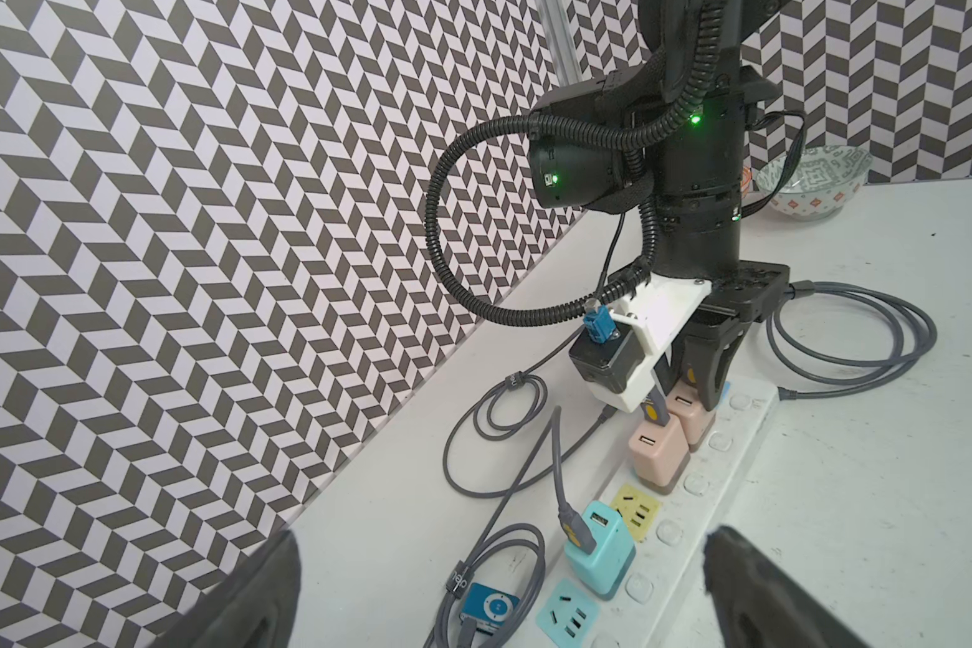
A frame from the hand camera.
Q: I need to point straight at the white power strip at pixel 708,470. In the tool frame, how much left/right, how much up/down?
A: You'd move 7.1 inches right and 6.9 inches down.
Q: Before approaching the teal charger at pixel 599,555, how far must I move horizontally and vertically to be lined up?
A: Jog 3.1 inches right and 7.3 inches down.
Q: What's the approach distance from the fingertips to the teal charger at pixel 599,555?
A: I'd say 4.7 inches.
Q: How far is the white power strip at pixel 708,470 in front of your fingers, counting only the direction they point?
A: About 7.1 inches.
